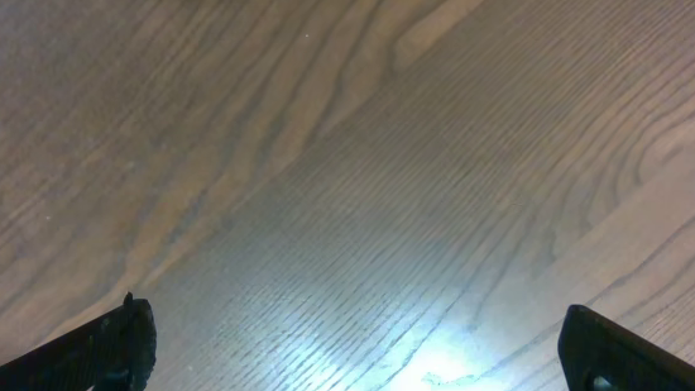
Tell me which of the spot at pixel (x=513, y=368) and the spot at pixel (x=142, y=24) sits nearer to the lens.
(1) the spot at pixel (x=513, y=368) (2) the spot at pixel (x=142, y=24)
(2) the spot at pixel (x=142, y=24)
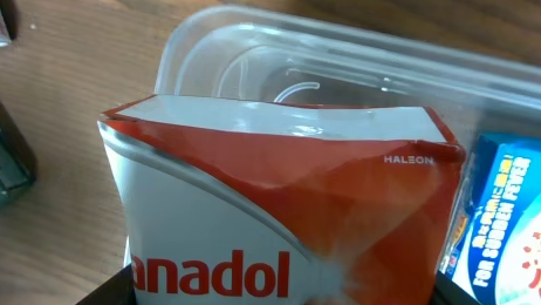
Tell me which of the spot at pixel (x=377, y=241) and the spot at pixel (x=6, y=39) sits nearer to the lens.
(1) the spot at pixel (x=377, y=241) (2) the spot at pixel (x=6, y=39)
(1) the spot at pixel (x=377, y=241)
